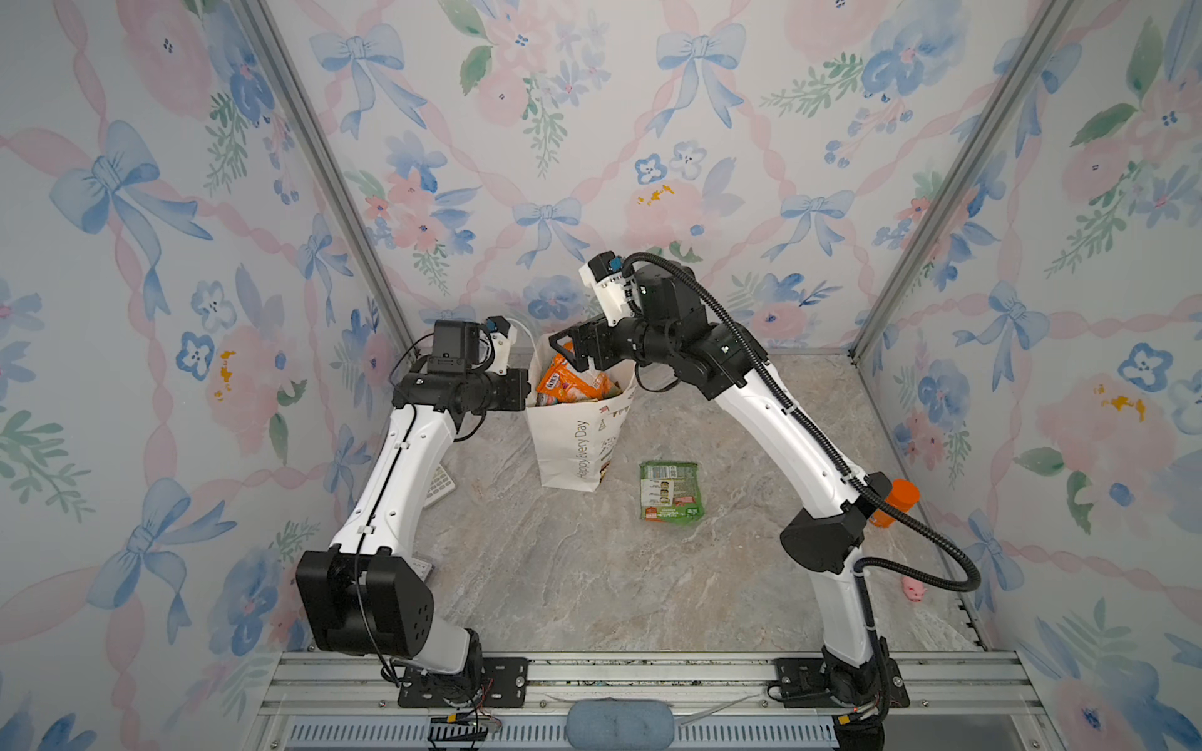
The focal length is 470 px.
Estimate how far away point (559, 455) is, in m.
0.887
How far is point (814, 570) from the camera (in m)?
0.560
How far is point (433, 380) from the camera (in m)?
0.568
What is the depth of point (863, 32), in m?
0.748
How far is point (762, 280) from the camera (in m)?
1.108
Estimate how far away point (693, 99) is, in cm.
82.4
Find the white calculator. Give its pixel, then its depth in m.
(441, 484), 0.972 m
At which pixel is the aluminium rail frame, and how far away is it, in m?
(305, 684), 0.769 m
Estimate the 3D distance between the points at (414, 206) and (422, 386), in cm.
57.9
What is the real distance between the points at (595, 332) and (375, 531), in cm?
33.7
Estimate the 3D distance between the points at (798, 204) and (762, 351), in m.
0.596
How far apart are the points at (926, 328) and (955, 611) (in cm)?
57.6
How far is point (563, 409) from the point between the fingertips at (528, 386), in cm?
8.2
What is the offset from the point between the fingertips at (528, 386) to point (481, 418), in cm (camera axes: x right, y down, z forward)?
-5.4, 5.3, -11.1
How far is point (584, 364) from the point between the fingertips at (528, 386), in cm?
21.5
